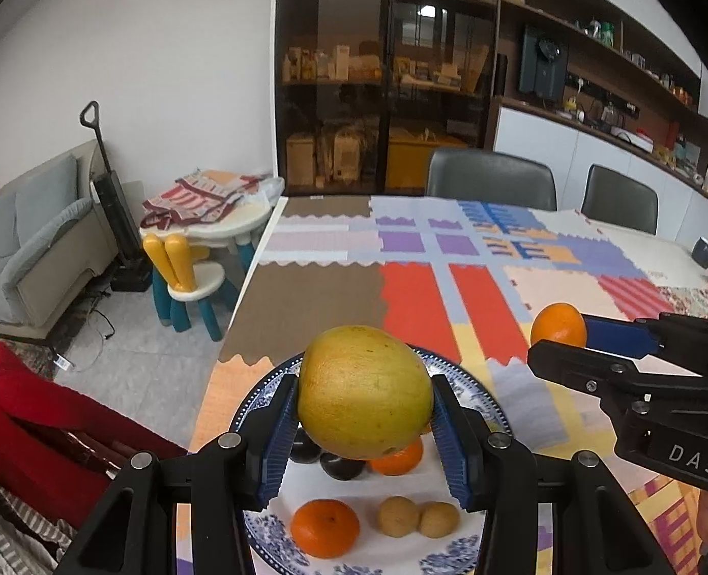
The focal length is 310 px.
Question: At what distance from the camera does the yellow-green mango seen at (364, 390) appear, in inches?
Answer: Around 3.2 in.

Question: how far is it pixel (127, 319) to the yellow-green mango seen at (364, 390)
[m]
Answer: My estimate is 1.717 m.

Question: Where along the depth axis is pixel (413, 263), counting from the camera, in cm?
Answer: Roughly 41.7 cm.

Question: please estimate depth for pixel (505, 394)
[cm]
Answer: It's about 24.7 cm away.

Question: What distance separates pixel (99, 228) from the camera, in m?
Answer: 1.349 m from the camera.

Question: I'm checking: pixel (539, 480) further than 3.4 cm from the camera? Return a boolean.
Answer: True

